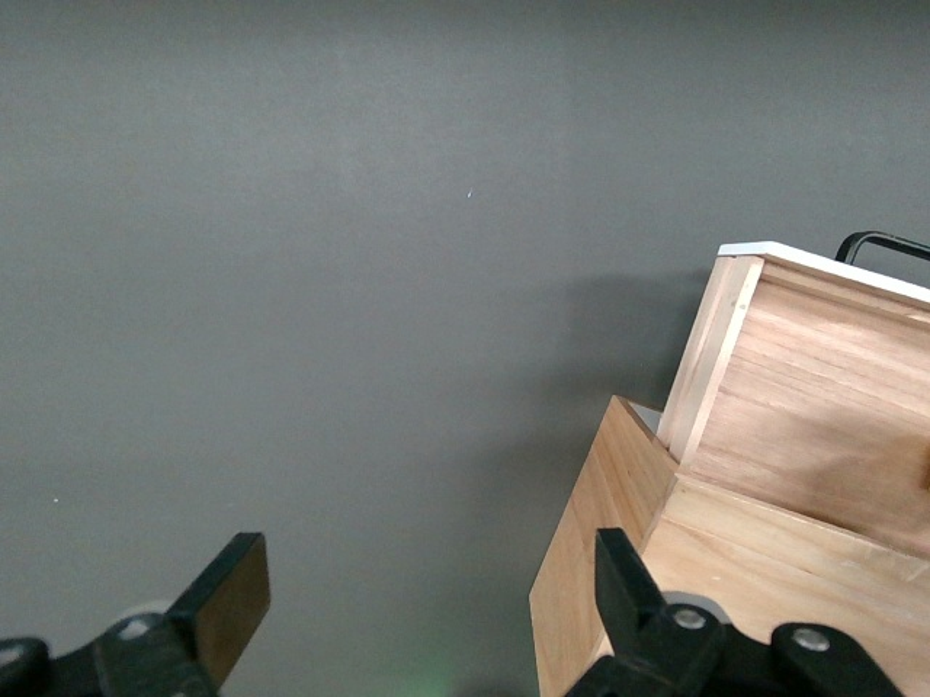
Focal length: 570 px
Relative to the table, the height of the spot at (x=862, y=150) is 0.0 centimetres.
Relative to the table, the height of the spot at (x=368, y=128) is 0.0 centimetres.
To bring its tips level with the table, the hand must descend 43.2 centimetres.
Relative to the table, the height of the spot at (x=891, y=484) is 13.5 centimetres.
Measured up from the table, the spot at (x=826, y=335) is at 12.3 centimetres.
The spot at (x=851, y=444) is 13.1 centimetres above the table.
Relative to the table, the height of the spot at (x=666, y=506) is 21.4 centimetres.
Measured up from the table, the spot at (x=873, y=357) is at 12.5 centimetres.
